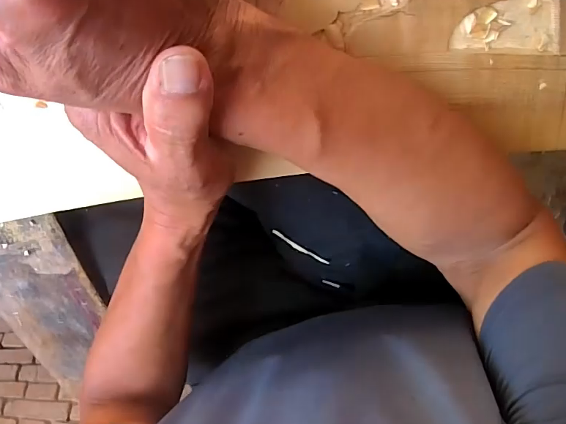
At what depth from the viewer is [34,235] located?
38.3cm

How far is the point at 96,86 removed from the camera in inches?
5.47

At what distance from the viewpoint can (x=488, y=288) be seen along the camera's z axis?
258 millimetres

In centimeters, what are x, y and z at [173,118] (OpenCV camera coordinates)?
(-3.8, -3.4, 15.4)

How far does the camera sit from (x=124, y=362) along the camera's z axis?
315mm

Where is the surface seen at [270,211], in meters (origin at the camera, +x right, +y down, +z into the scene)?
(-0.011, 0.000, 0.392)

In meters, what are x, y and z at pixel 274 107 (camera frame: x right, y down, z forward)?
(-0.002, -0.044, 0.184)

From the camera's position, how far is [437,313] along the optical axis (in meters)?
0.29

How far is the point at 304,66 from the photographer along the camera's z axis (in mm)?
188

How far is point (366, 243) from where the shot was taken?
14.33 inches

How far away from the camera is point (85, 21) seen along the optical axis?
113 mm

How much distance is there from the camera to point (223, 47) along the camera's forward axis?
166 millimetres
